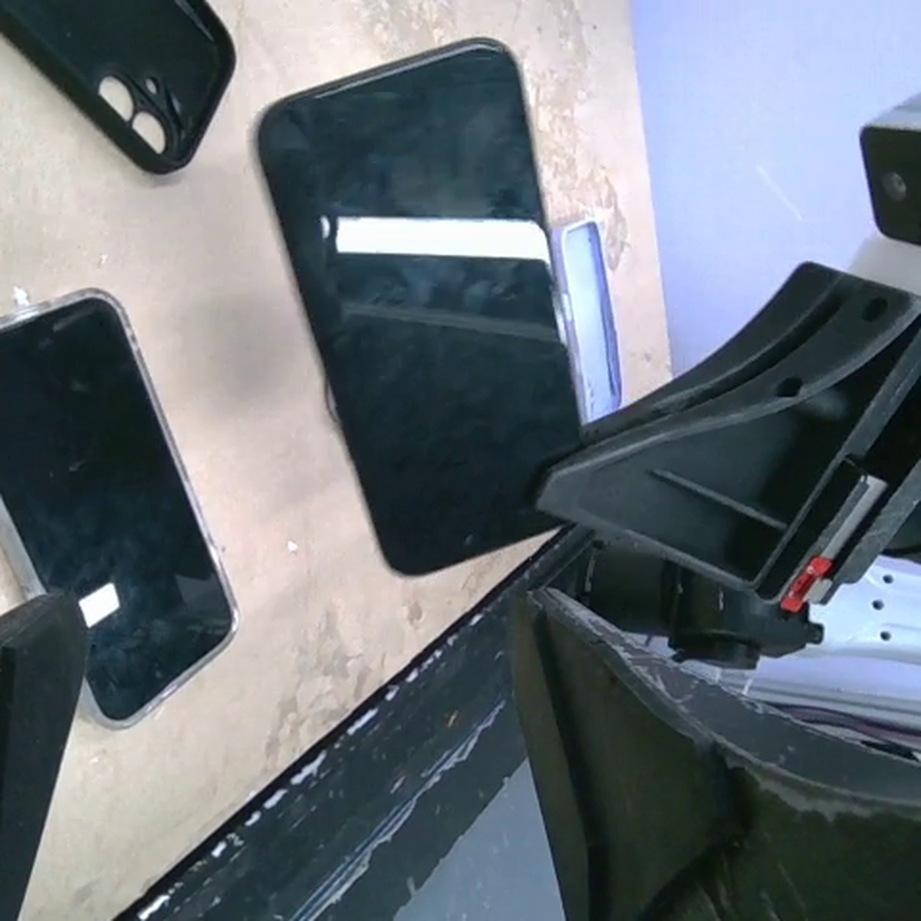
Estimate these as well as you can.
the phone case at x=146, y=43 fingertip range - 260 mm
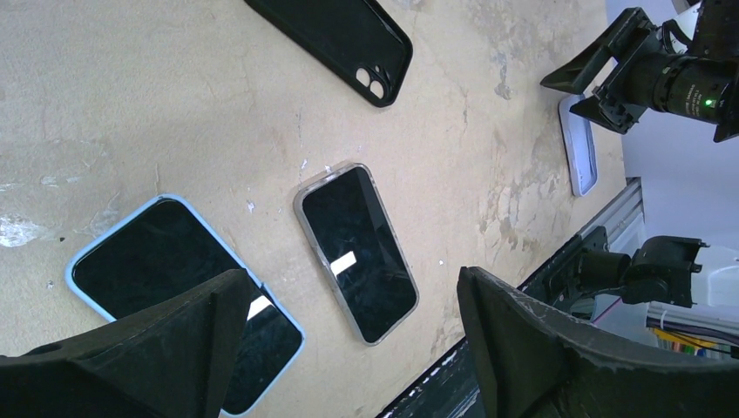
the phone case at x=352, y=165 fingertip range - 177 mm
